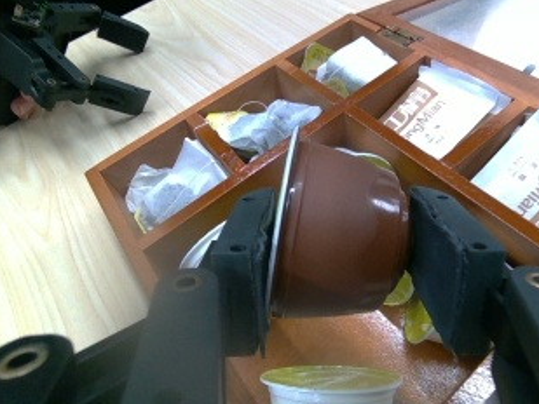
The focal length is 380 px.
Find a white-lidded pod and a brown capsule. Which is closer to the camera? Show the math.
White-lidded pod: at (330, 382), depth ≈ 12.7 cm
Brown capsule: at (337, 239), depth ≈ 8.6 cm
Comparison: 8.6 < 12.7
Closer to the camera: brown capsule
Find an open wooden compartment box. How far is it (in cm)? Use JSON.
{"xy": [360, 124], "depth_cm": 19.4}
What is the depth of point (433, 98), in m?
0.209
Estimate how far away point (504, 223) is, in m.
0.147
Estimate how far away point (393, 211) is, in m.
0.091
